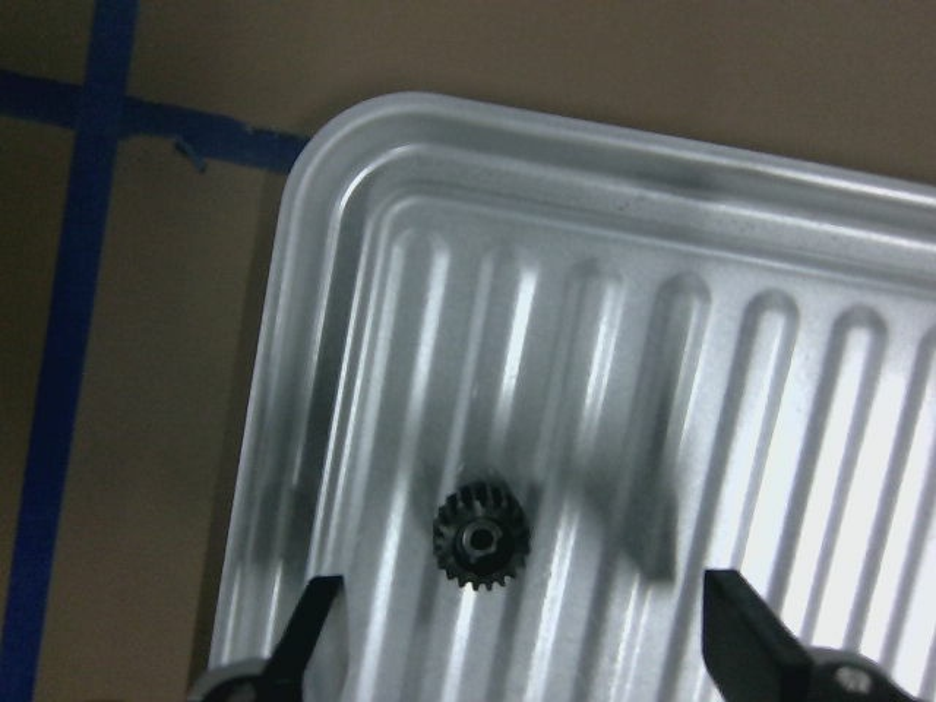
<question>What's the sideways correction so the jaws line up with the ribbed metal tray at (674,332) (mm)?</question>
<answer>Close to 34 millimeters to the right.</answer>
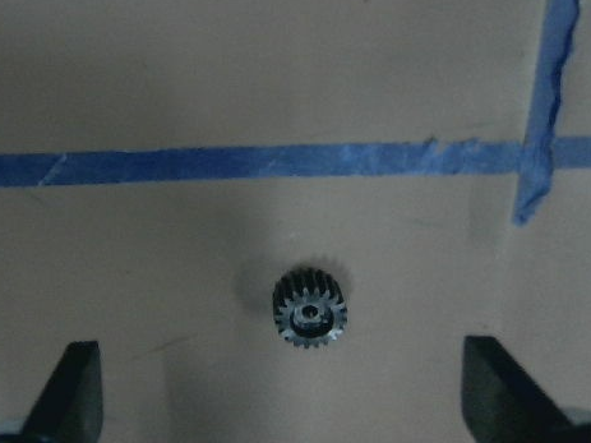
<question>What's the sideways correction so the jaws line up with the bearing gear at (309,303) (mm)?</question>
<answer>Close to 11 millimeters to the right.</answer>
